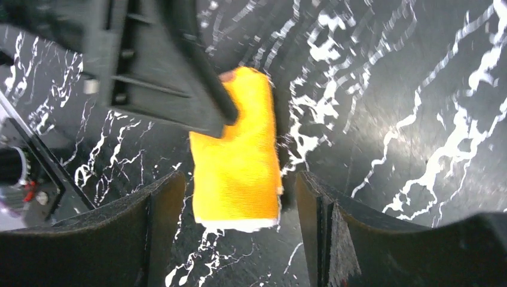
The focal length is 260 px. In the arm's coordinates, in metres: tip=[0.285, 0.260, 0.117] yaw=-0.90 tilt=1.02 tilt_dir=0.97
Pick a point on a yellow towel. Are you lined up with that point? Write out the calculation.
Yellow towel: at (237, 170)
Spot straight below the gripper: (279, 172)
Gap right in the picture ≈ -0.028 m
Gap up in the picture ≈ 0.002 m
Picture right, in the arm's axes = (cos(yaw), sin(yaw)) = (cos(-0.90), sin(-0.90)) = (0.622, -0.783)
Picture up, in the arm's axes = (-sin(yaw), cos(yaw)) = (0.783, 0.622)
Move = gap right × picture right + gap up × picture up = -0.028 × (0.622, -0.783) + 0.002 × (0.783, 0.622) = (-0.016, 0.023) m
Target = tip + move = (0.285, 0.260) + (-0.016, 0.023) = (0.269, 0.283) m
Distance to move = √((-0.016)² + 0.023²) = 0.028 m
Lined up (within 0.02 m)? 0.028 ≥ 0.02, so no
